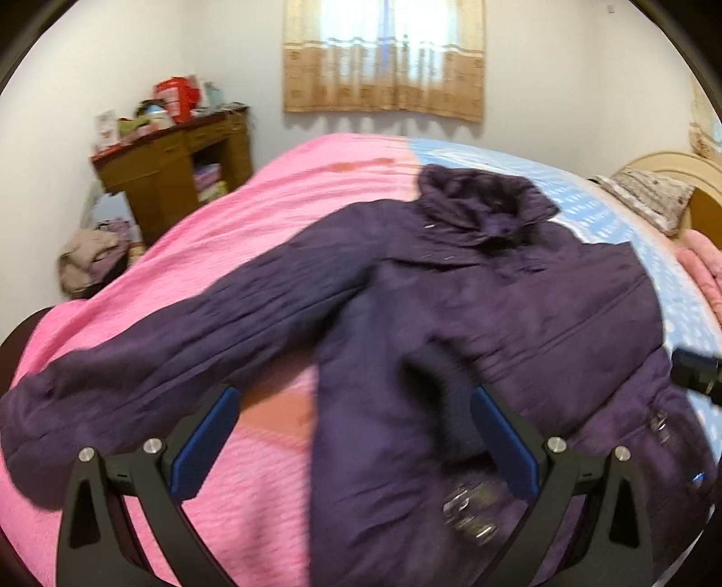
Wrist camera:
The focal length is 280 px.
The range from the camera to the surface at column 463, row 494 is 11.9 cm.
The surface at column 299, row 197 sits 41.9 cm from the camera.
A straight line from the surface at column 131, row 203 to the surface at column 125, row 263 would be 34.0 cm long.
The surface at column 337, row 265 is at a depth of 23.5 cm.
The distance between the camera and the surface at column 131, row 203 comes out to 106.9 cm.
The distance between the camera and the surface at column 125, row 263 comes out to 105.7 cm.
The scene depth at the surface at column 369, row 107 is 152.4 cm.
